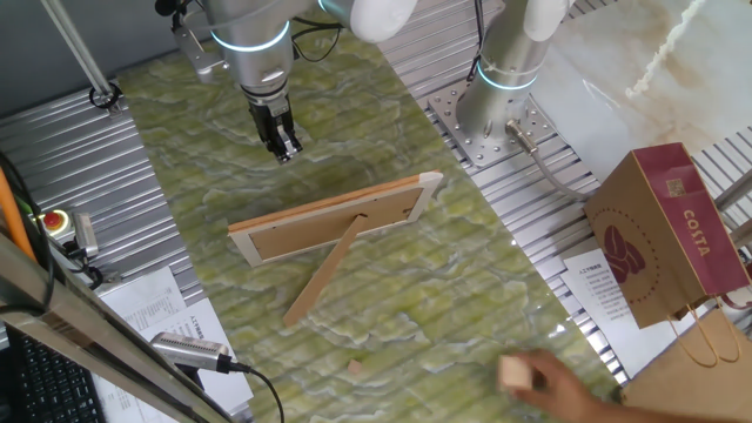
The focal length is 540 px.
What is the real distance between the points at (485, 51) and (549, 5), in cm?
17.9
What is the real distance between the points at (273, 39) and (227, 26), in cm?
6.0
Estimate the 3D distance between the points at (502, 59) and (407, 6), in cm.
43.8
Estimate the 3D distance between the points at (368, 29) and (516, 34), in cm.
44.1
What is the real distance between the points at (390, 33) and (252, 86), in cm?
20.9
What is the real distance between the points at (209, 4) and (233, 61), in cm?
9.0
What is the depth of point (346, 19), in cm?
63.6
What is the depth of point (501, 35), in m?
0.996
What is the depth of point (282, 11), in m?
0.668
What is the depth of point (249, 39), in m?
0.663
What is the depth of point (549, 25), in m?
0.951
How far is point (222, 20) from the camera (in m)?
0.640
